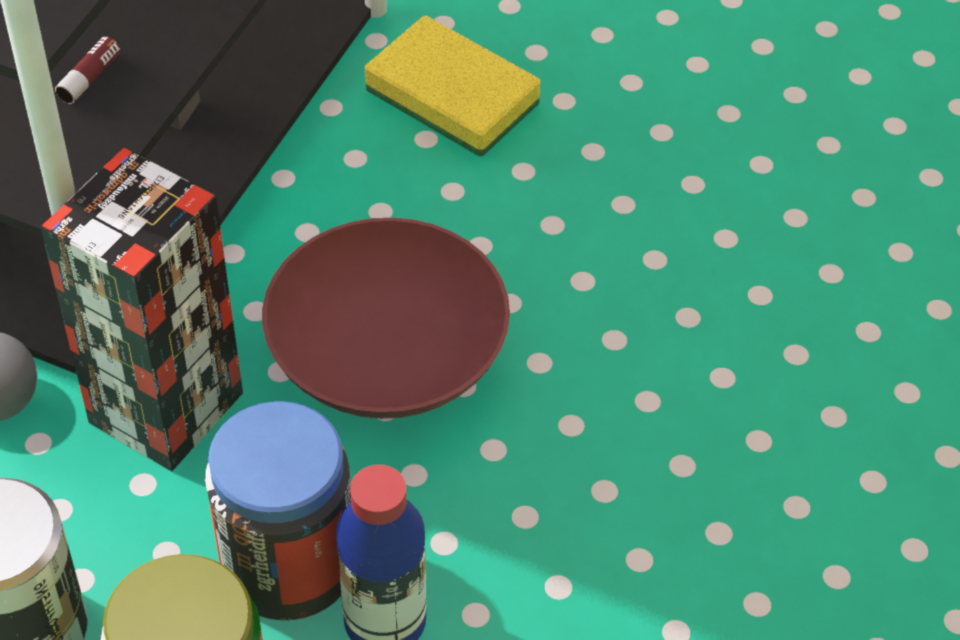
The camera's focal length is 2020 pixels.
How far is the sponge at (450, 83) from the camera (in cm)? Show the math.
True size: about 11.1 cm
Edges: (388, 47), (517, 122)
Size in pixels = sqrt((517 - 388)^2 + (122 - 47)^2) = 149 px
Distance = focal length * true size / size in pixels = 2020 * 11.1 / 149 = 150.5 cm
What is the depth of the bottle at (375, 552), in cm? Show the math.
True size: about 4.7 cm
Edges: (338, 554), (424, 551)
Size in pixels = sqrt((424 - 338)^2 + (554 - 551)^2) = 86 px
Distance = focal length * true size / size in pixels = 2020 * 4.7 / 86 = 110.4 cm
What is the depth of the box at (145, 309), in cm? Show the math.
True size: about 9.8 cm
Edges: (66, 329), (228, 290)
Size in pixels = sqrt((228 - 66)^2 + (329 - 290)^2) = 167 px
Distance = focal length * true size / size in pixels = 2020 * 9.8 / 167 = 118.5 cm
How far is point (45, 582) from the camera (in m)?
1.101
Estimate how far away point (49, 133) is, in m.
1.102
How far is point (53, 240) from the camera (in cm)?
113.1
